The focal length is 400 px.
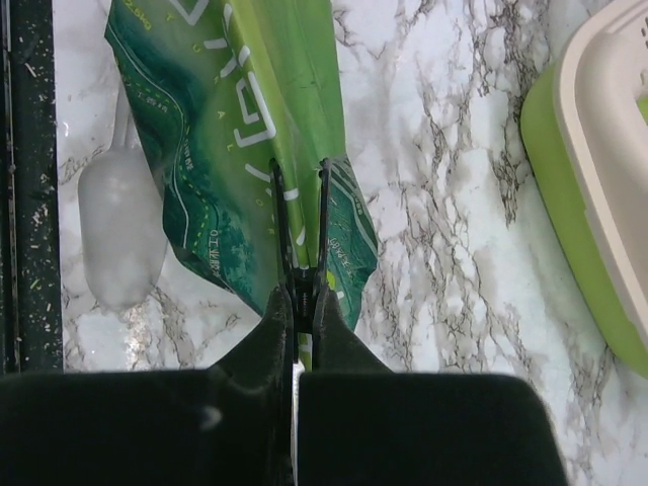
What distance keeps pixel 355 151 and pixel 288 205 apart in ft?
0.686

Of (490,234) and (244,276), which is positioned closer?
(244,276)

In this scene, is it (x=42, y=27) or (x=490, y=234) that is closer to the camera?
(x=42, y=27)

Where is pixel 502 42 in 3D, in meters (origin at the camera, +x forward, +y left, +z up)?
(0.367, -0.164, 0.190)

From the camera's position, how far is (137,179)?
0.300 m

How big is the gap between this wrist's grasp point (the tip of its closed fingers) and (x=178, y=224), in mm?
100

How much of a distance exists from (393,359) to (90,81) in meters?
0.327

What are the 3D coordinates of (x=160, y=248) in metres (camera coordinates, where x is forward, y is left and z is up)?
(0.305, 0.128, -0.003)

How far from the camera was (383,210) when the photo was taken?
344 mm

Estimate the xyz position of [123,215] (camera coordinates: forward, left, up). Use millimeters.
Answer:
(299, 154, 23)

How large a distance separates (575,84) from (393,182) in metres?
0.151

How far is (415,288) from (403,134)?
0.135 meters

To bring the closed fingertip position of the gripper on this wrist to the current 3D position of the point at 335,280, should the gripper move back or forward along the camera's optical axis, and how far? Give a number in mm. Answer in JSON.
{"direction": "forward", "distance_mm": 67}

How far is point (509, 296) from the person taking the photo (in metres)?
0.372

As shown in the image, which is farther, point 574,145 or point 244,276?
point 574,145

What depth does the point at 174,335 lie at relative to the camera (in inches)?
12.13

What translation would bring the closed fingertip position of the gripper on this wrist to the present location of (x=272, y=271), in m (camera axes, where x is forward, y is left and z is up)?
(0.035, 0.019, 0.007)

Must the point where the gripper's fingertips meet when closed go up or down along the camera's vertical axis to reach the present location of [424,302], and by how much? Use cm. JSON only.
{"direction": "down", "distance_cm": 3.1}

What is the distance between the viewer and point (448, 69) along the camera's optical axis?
35.5cm

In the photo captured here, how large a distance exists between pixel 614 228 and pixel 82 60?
41.6cm

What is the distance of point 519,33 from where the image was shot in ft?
1.217

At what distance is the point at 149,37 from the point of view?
16.8cm

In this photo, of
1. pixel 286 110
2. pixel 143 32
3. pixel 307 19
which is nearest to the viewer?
pixel 286 110

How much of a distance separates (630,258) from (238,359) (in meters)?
0.328

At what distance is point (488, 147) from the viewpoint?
14.37 inches

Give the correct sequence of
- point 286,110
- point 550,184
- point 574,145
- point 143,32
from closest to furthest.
point 286,110 < point 143,32 < point 574,145 < point 550,184

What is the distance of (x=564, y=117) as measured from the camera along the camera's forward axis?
286 mm
